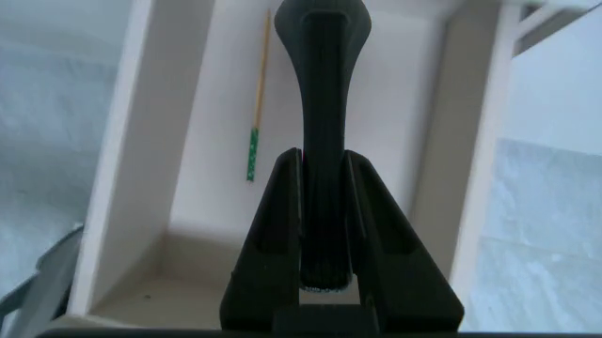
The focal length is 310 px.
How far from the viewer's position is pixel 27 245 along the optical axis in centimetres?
86.5

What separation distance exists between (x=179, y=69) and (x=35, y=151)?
80.1 centimetres

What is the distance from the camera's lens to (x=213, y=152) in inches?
17.54

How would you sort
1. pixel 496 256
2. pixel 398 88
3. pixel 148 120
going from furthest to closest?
pixel 496 256
pixel 398 88
pixel 148 120

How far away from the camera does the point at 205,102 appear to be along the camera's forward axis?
1.438 ft

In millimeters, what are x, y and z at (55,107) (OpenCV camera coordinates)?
(-704, -177, 880)

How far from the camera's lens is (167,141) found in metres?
0.381

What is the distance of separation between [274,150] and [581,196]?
0.832 metres

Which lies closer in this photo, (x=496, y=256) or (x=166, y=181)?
(x=166, y=181)

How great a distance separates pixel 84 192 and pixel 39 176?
146mm

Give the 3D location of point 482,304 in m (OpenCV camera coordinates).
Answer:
(0.469, 0.351, 0.784)

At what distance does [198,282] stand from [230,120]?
241 millimetres

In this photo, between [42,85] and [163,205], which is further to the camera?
[42,85]

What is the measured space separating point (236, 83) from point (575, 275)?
3.103 feet

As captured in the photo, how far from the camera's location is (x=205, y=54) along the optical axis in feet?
1.418

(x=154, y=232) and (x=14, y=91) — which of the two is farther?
(x=14, y=91)

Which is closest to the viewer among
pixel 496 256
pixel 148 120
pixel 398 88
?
pixel 148 120

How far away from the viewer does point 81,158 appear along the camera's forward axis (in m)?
0.866

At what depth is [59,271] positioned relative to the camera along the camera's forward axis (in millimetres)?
578

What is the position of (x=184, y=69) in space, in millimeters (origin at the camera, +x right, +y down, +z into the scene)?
(-143, -125, 383)

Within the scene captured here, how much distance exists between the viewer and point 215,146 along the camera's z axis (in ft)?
1.460

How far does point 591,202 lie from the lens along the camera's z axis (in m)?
0.775

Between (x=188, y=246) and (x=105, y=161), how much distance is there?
0.201 m
